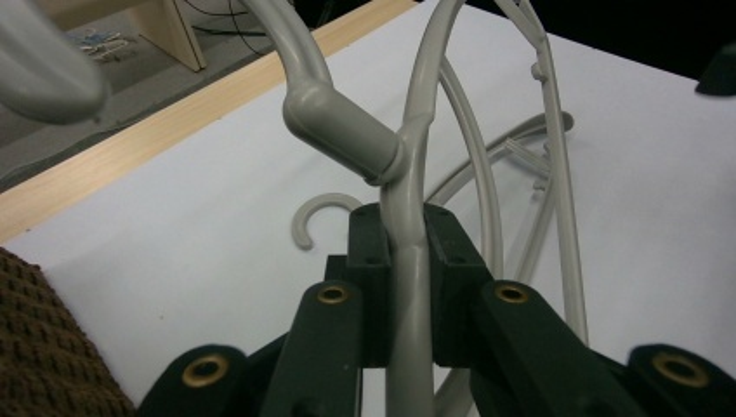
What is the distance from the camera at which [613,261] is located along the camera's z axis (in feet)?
0.967

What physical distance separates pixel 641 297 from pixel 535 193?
4.47 inches

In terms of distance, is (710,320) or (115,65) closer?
(710,320)

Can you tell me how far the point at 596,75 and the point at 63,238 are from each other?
577 mm

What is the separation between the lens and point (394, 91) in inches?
17.23

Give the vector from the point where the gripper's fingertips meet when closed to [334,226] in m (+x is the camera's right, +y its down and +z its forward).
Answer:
(-0.038, 0.008, 0.208)

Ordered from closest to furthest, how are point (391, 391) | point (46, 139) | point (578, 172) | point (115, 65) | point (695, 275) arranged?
point (391, 391), point (695, 275), point (578, 172), point (46, 139), point (115, 65)

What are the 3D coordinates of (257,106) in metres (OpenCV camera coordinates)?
(-0.124, -0.115, 0.424)

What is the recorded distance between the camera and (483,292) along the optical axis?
7.2 cm

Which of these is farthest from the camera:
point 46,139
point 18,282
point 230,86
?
point 46,139

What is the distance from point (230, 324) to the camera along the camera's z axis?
270 millimetres

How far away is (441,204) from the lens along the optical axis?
1.093 feet

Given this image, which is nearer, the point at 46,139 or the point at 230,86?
the point at 230,86

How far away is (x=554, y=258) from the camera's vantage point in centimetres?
29.8

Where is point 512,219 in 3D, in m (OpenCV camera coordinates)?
(0.124, 0.009, 0.322)

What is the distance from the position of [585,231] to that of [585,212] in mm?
21

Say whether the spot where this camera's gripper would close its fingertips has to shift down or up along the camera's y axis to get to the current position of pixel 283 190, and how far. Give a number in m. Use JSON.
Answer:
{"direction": "up", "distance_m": 0.025}

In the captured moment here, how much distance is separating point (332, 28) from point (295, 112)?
0.558 meters

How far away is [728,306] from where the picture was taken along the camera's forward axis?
271 millimetres

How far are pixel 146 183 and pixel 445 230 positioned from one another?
1.150 ft

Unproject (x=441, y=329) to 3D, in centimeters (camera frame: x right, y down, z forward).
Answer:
(1.5, 2.5, 7.8)

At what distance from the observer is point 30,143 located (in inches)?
56.63

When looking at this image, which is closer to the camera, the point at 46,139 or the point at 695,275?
the point at 695,275

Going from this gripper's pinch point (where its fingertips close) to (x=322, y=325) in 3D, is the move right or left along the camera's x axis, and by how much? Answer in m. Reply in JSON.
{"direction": "left", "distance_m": 0.017}

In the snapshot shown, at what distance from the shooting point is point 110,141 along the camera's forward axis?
42.3cm

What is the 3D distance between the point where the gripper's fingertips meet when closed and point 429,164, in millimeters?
260

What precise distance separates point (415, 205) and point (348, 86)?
385 millimetres
